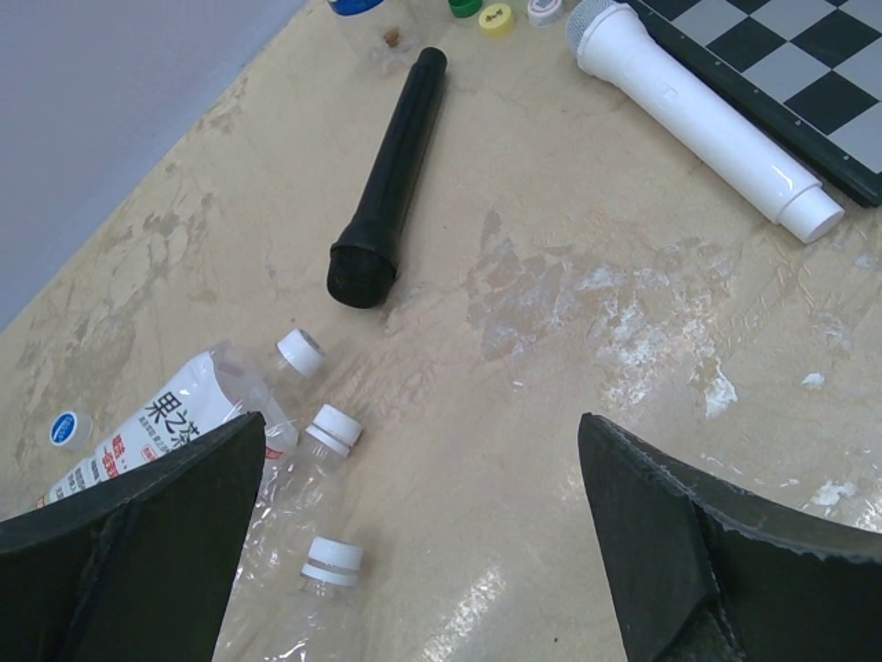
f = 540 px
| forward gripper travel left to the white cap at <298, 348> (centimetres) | 14.2 |
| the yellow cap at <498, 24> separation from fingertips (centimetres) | 42.1 |
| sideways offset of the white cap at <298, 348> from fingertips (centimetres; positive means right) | -8.7 |
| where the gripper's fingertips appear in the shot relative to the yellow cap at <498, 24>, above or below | below |
